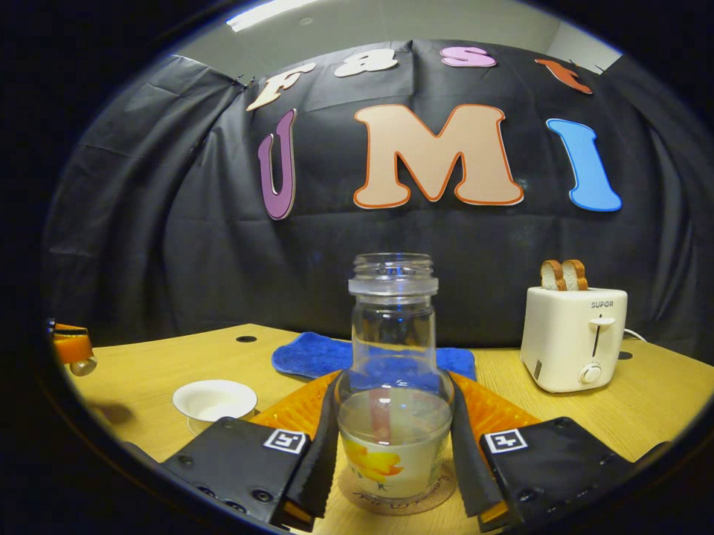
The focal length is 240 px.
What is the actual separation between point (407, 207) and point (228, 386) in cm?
48.0

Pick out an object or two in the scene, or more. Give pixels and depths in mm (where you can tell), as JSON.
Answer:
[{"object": "water bottle", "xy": [394, 386]}, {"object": "white toaster", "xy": [574, 338], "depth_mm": 191}, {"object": "coaster", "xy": [397, 504]}]

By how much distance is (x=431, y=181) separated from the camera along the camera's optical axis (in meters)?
0.458

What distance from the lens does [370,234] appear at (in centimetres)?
52.5

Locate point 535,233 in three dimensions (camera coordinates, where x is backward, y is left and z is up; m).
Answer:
(-0.385, -0.366, 0.085)

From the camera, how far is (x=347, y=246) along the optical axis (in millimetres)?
550

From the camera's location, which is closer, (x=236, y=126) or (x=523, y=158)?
(x=523, y=158)

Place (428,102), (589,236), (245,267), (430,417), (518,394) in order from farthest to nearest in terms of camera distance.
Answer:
(245,267) > (428,102) > (589,236) > (518,394) > (430,417)

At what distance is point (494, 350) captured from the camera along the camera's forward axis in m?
0.446

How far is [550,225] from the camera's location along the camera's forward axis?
369 mm

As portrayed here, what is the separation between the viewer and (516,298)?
0.412m

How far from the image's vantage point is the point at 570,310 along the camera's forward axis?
20.1 cm

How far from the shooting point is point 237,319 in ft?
2.351

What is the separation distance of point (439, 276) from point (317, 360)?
304 mm

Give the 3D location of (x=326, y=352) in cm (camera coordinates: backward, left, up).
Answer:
(-41.0, 6.2, -17.6)

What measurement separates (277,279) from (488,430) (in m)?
0.644

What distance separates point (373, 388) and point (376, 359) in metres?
0.016
